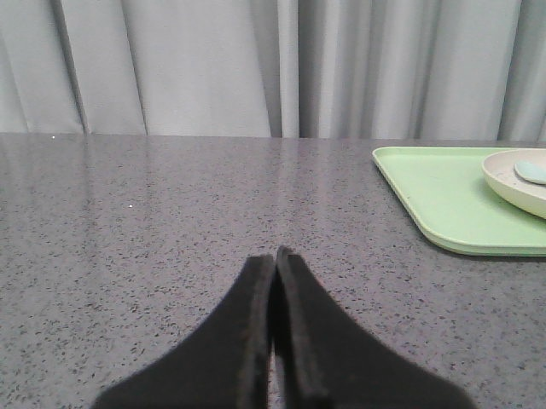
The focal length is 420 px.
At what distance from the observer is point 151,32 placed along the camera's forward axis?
0.603 metres

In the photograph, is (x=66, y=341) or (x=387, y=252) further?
(x=387, y=252)

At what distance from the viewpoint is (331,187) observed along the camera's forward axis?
452mm

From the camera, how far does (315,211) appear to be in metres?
0.391

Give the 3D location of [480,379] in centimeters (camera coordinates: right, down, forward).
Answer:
(10.2, 9.5, 20.7)

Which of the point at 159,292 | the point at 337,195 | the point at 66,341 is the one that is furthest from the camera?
the point at 337,195

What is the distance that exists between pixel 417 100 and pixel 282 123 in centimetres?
21.5

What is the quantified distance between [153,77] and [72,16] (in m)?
0.132

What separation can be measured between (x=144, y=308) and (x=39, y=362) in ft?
0.197

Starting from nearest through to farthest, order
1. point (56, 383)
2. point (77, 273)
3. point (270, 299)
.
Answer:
point (270, 299) → point (56, 383) → point (77, 273)

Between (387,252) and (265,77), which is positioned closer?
(387,252)

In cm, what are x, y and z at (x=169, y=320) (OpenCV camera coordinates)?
(-6.1, 7.9, 24.6)

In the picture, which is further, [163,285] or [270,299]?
[163,285]

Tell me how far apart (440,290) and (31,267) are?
28.2 cm

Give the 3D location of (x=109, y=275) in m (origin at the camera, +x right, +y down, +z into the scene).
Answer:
(-0.113, 0.062, 0.290)

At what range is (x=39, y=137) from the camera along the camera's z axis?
638mm

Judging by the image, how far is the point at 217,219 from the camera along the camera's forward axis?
1.226 ft

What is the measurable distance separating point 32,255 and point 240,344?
11.83 inches

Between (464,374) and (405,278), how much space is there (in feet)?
0.276

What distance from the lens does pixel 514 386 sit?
0.203m

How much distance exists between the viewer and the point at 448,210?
390mm

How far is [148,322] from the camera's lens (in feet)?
0.805

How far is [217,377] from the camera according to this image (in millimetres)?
62
